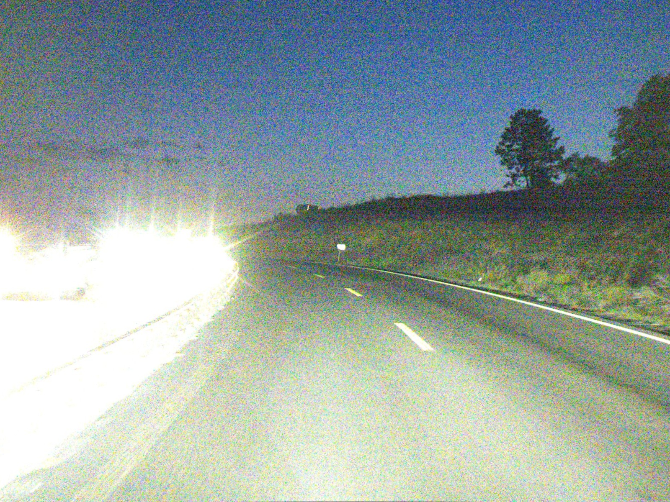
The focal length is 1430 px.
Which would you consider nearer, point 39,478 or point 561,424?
point 39,478

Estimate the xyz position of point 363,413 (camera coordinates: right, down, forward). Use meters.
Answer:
(0.25, 1.43, 12.69)

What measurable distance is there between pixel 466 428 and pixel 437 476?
2.53 meters

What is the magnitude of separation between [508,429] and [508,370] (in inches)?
213

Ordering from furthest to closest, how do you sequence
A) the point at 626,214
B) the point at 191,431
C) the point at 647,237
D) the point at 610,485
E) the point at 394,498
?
the point at 626,214 > the point at 647,237 > the point at 191,431 > the point at 610,485 > the point at 394,498

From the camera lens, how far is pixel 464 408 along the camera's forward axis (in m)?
13.3

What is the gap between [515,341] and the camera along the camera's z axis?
22207mm

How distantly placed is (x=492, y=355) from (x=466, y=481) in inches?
407

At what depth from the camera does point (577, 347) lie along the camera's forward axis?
69.4 ft

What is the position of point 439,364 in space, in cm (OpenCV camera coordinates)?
(131, 142, 1794)

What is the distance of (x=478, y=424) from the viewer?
1209cm

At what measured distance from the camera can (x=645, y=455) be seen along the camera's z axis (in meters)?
10.6

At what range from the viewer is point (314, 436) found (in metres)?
11.2

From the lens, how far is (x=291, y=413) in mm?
12590

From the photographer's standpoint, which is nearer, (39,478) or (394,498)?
(394,498)

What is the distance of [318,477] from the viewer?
923 centimetres

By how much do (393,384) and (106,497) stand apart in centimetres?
697

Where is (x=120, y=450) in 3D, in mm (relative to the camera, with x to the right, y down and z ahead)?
(-1543, 1429, 10349)

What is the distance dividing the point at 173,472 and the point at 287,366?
7.93 metres

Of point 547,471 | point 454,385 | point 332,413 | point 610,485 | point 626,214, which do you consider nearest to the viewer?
point 610,485

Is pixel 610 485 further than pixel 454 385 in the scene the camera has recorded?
No

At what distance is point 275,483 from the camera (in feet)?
29.6

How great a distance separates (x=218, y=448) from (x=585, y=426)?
337 cm
